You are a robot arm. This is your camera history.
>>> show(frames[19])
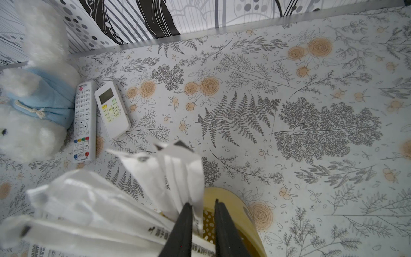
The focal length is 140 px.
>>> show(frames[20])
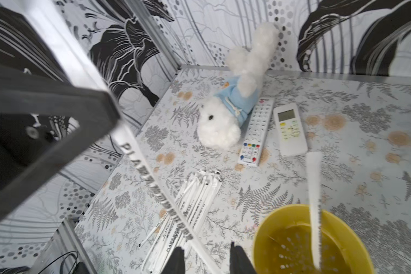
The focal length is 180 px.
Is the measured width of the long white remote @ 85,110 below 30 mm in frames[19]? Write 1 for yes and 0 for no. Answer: 0
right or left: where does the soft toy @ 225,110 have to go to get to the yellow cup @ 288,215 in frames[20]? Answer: right
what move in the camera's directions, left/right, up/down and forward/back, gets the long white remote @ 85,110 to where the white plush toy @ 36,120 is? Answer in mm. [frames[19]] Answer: 54 mm left, 24 mm down and 50 mm back
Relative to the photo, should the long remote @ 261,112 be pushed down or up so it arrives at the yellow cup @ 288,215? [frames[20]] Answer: down
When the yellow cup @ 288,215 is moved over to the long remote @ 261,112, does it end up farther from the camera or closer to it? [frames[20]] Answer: farther
